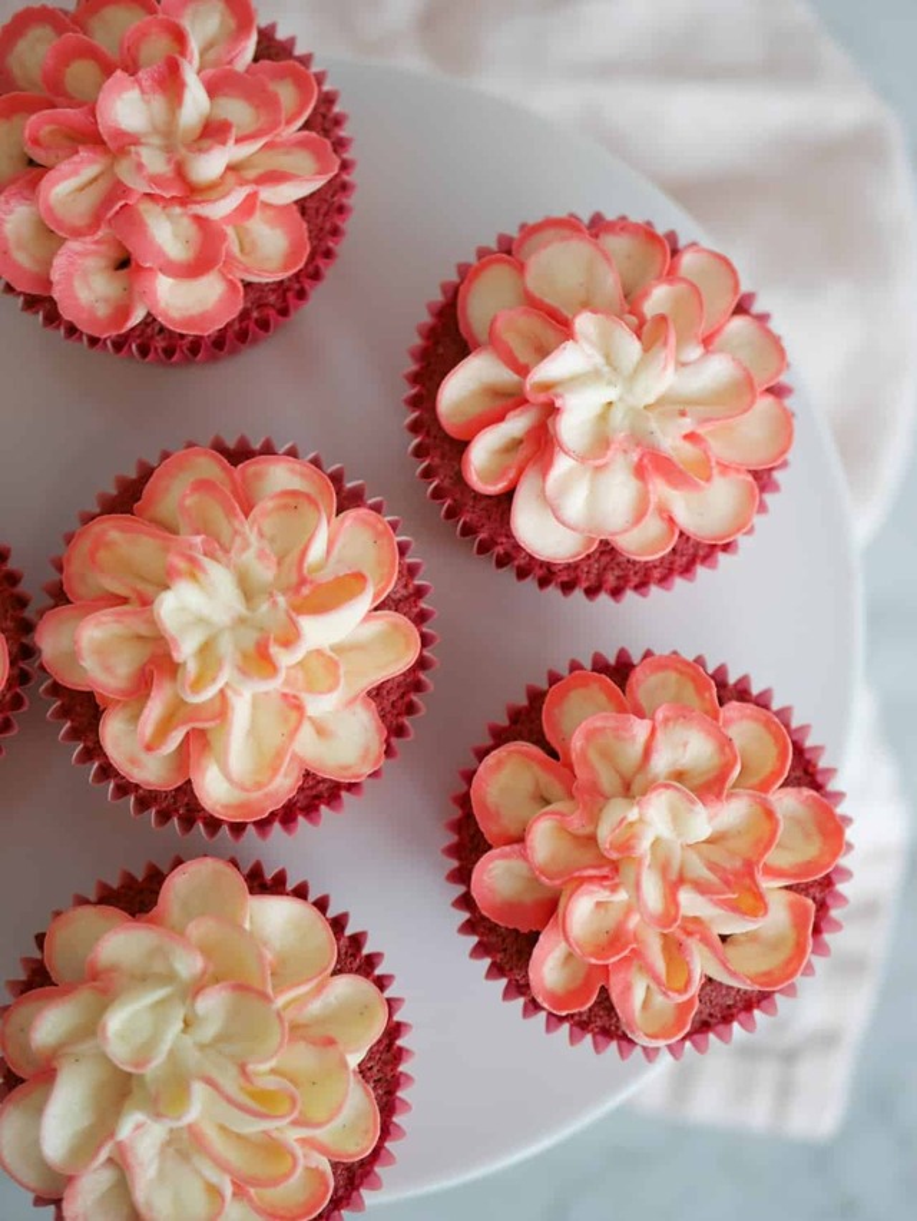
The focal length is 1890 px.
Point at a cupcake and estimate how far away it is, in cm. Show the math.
Pixel: (648, 854)
Endpoints: (619, 654), (677, 1055)
Size in pixels = sqrt((677 - 619)^2 + (1055 - 654)^2) = 405 px
True size: about 7.0 cm
Distance from the camera = focal length * true size / size in pixels = 1890 * 7.0 / 405 = 32.7 cm
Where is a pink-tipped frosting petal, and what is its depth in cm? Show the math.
Pixel: (171, 238)
Endpoints: (112, 218), (222, 257)
Size in pixels = sqrt((222 - 112)^2 + (257 - 218)^2) = 117 px
True size: about 2.0 cm
Distance from the camera = focal length * true size / size in pixels = 1890 * 2.0 / 117 = 32.3 cm
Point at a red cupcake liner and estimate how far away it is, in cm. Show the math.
Pixel: (520, 945)
Endpoints: (454, 884), (850, 873)
Size in pixels = sqrt((850 - 454)^2 + (884 - 873)^2) = 396 px
True size: about 7.1 cm
Distance from the camera = focal length * true size / size in pixels = 1890 * 7.1 / 396 = 33.9 cm
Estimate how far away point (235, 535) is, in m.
0.317
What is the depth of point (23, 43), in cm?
33.9
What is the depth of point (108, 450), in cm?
36.3
